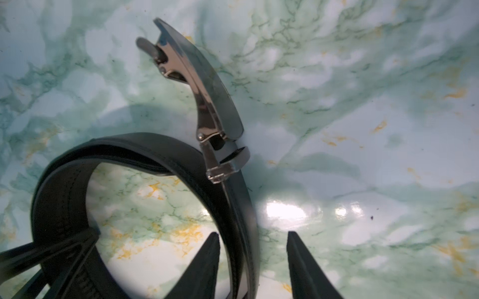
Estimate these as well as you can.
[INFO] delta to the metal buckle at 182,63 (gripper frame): Left: 35 millimetres; up: 85 millimetres; forward: 34 millimetres.
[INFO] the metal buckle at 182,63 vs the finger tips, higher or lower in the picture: Higher.
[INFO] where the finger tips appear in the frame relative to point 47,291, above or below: Above.
